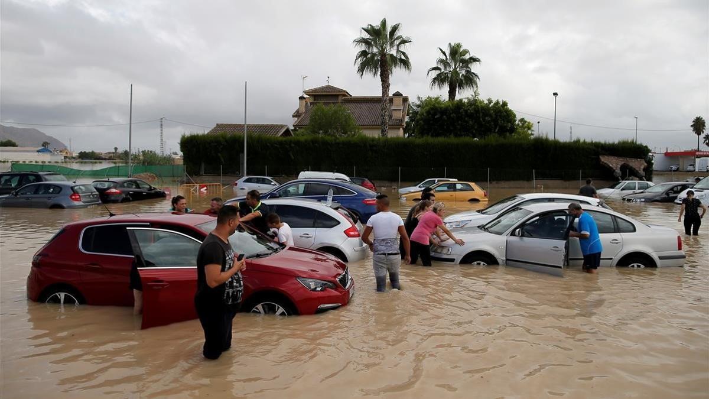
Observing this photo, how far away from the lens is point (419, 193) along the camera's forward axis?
23.8 meters

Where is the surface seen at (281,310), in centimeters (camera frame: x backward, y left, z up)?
(-648, 92, -139)

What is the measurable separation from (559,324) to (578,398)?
222 cm

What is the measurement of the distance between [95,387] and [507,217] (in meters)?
8.36

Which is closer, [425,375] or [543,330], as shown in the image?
[425,375]

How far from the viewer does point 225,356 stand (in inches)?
214

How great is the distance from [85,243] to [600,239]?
28.9 feet

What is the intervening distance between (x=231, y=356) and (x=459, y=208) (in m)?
18.1

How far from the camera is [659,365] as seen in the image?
5.36 meters

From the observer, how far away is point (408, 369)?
513 cm

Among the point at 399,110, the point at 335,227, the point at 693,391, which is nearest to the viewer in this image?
the point at 693,391

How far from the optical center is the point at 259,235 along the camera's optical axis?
7.64 m

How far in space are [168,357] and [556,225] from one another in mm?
7283

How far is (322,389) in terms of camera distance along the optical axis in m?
4.68

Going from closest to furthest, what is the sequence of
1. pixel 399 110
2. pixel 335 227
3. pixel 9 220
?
1. pixel 335 227
2. pixel 9 220
3. pixel 399 110

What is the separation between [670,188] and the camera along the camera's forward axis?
27.6 m

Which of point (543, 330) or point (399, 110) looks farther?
point (399, 110)

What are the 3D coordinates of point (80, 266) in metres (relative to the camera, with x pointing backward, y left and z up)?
(-6.75, 3.59, -0.87)

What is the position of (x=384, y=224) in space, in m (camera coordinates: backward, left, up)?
(-7.46, -0.43, -0.36)

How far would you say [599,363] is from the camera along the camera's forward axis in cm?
533

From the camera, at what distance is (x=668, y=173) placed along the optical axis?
5438 centimetres

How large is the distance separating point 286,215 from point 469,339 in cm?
515

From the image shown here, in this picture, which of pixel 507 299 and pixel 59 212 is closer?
pixel 507 299
